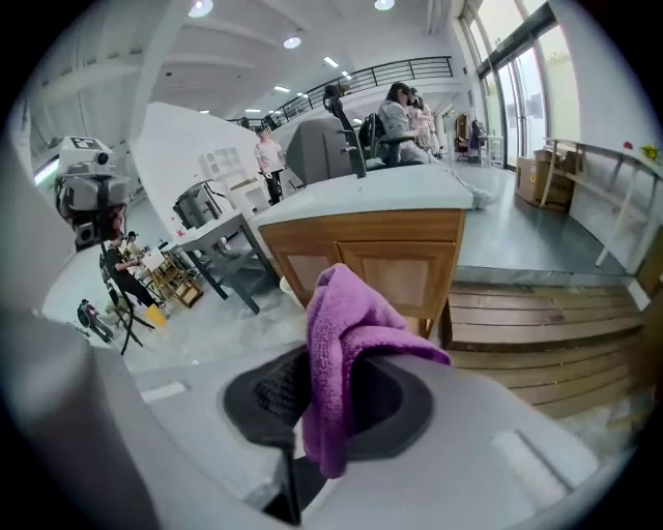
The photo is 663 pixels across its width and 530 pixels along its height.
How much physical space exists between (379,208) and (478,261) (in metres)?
0.80

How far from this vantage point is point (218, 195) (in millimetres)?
2183

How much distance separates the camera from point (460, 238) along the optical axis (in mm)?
264

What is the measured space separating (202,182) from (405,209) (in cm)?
299.5

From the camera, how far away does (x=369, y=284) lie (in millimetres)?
471

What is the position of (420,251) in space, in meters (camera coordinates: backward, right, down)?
(-0.323, 0.197, -0.028)

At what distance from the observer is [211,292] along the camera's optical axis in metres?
1.77

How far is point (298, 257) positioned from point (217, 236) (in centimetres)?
82.5

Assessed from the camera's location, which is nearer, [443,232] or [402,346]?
[402,346]

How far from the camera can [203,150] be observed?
2517mm

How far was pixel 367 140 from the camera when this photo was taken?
107.0 centimetres

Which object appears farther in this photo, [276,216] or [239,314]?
[239,314]

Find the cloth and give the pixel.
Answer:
(342,332)

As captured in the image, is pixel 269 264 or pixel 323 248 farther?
pixel 269 264

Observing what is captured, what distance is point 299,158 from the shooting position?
799 millimetres

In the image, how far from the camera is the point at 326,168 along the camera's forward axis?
90.4cm

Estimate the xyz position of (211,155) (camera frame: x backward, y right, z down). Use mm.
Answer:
(-2728, -2886, -2580)

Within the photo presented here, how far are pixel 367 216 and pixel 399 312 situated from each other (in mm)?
351
